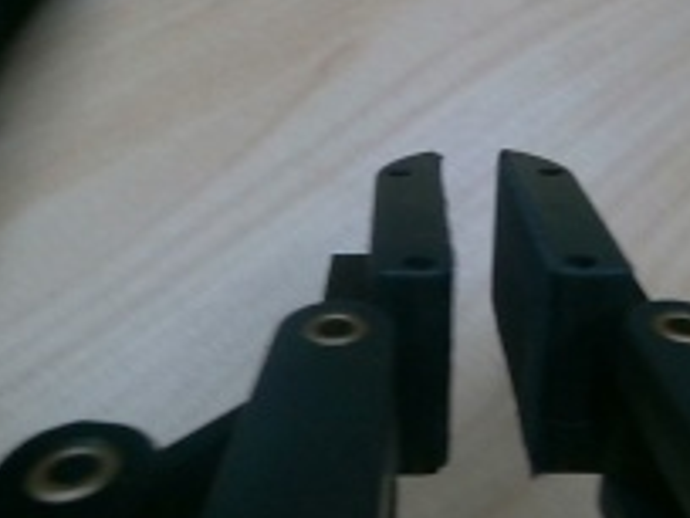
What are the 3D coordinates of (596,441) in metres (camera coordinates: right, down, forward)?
(0.029, 0.021, 0.083)

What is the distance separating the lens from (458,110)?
0.152m

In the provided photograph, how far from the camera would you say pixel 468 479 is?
122 mm

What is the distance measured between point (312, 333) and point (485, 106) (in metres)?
0.091

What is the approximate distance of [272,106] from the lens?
15.6cm

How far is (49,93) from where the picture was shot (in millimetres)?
163

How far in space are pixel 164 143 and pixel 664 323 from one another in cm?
11.1

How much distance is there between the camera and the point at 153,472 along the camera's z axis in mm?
64

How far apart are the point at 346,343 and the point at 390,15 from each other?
0.111m

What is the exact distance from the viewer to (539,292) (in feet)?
0.269

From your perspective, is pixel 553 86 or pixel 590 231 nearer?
pixel 590 231

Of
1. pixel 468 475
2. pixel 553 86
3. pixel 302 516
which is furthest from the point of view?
pixel 553 86

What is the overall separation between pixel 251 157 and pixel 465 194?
0.144ft

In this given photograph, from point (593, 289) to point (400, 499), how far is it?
0.060 meters

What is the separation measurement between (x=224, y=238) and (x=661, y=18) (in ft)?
0.352

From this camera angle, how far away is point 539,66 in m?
0.155

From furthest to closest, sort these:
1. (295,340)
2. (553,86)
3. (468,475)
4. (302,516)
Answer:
1. (553,86)
2. (468,475)
3. (295,340)
4. (302,516)

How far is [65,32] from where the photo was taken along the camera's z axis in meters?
0.170

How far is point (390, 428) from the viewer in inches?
2.55

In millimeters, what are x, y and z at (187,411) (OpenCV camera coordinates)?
(-27, 26, 132)

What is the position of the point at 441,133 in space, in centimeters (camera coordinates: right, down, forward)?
(2.0, -2.6, 15.0)

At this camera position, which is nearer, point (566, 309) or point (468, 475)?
point (566, 309)

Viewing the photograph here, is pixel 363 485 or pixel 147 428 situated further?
pixel 147 428
